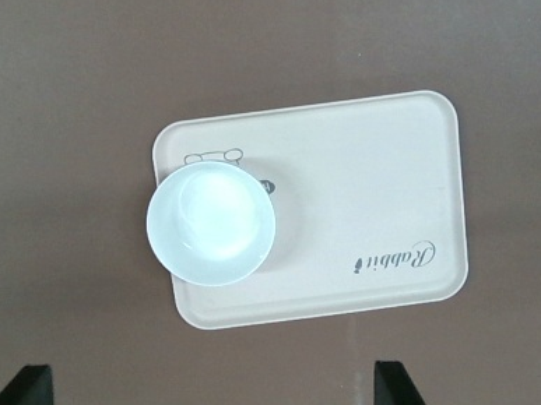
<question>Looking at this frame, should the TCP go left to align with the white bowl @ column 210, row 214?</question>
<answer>yes</answer>
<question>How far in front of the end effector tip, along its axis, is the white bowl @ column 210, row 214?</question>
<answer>0.377 meters more.</answer>
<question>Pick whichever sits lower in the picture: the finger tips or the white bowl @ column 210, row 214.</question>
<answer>In the picture, the finger tips appear lower than the white bowl @ column 210, row 214.</answer>
